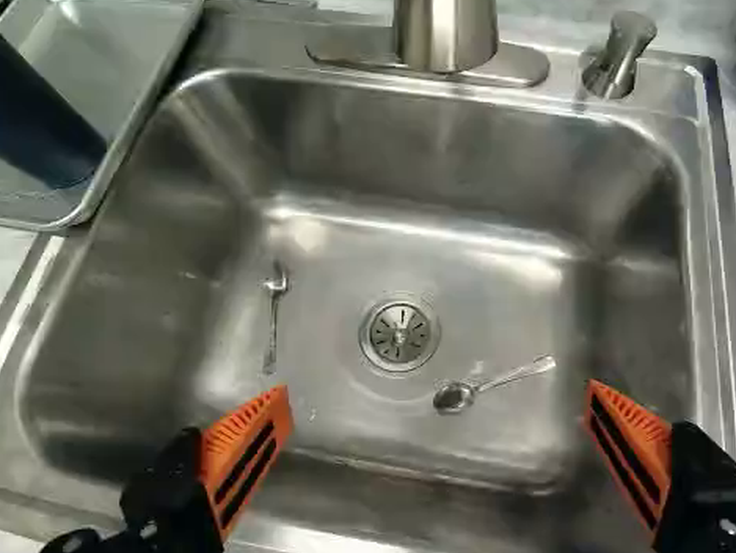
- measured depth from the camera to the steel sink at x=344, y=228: 58.6 cm.
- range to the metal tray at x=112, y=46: 49.4 cm.
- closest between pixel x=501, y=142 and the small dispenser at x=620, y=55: The small dispenser at x=620, y=55.
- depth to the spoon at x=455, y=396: 47.9 cm.
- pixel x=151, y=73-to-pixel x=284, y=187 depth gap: 12.6 cm.
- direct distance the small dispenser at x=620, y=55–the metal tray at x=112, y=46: 54.7 cm.
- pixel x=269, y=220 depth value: 60.0 cm.
